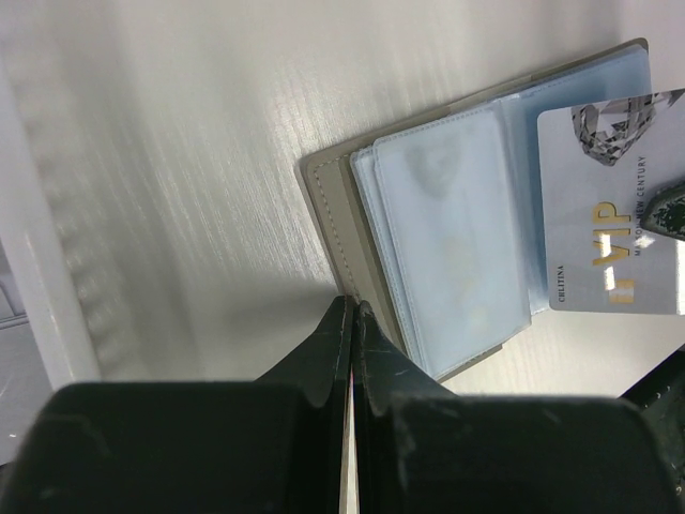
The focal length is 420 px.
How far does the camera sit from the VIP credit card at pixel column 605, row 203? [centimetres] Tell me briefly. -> 15.5 cm from the camera.
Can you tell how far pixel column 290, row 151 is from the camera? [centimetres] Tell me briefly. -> 13.3 cm or so.
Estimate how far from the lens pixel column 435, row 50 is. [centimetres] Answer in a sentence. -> That's 14.8 cm.
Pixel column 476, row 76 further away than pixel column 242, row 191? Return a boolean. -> True
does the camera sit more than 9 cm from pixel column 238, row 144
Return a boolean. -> True
